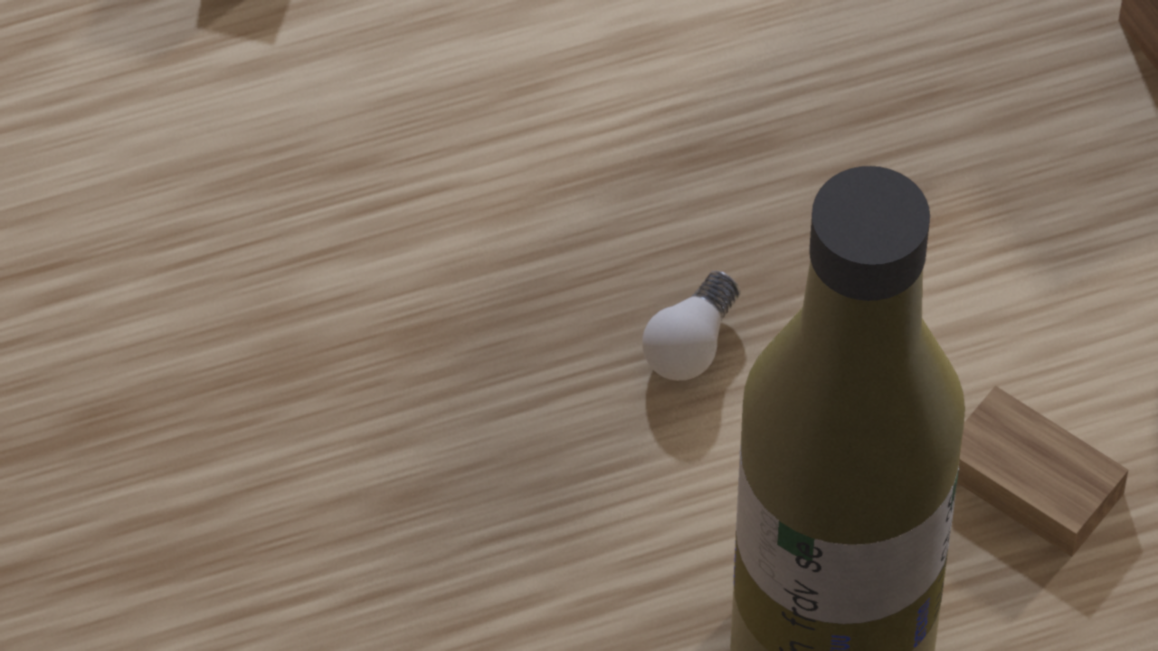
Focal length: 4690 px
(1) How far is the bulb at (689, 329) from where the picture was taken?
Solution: 141 cm
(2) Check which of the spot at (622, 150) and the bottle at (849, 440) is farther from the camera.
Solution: The spot at (622, 150)
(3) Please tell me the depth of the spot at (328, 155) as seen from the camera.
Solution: 148 cm
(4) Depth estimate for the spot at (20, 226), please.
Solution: 146 cm
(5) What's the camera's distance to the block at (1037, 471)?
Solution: 140 cm
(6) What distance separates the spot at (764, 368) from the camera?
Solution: 125 cm
